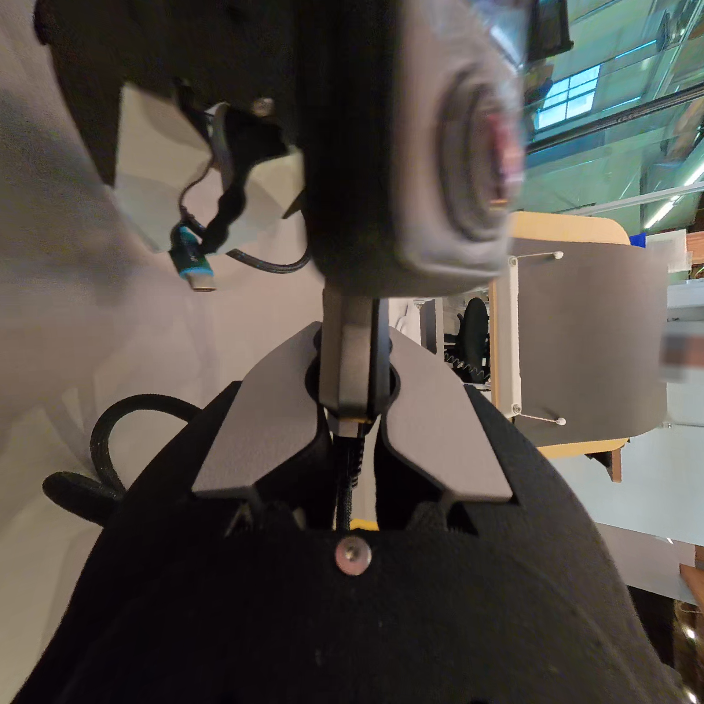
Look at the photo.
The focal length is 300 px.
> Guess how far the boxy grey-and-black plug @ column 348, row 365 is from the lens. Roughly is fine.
3 inches
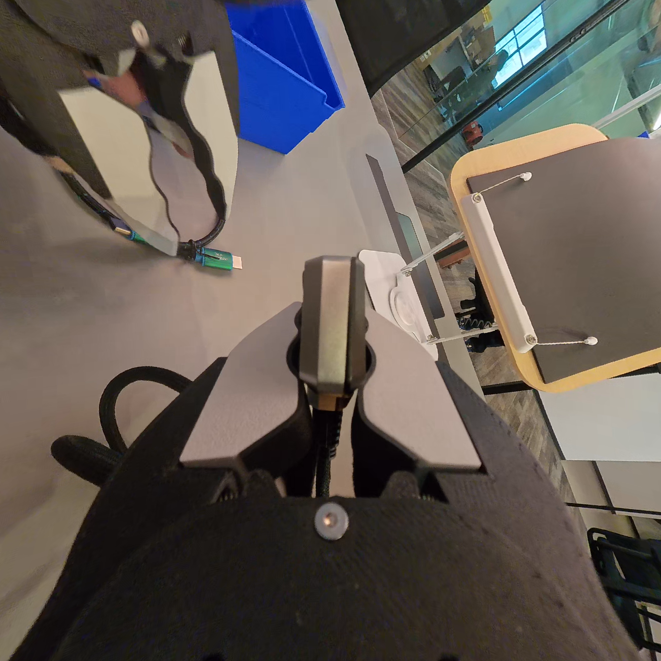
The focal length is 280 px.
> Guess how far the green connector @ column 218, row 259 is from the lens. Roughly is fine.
10 inches
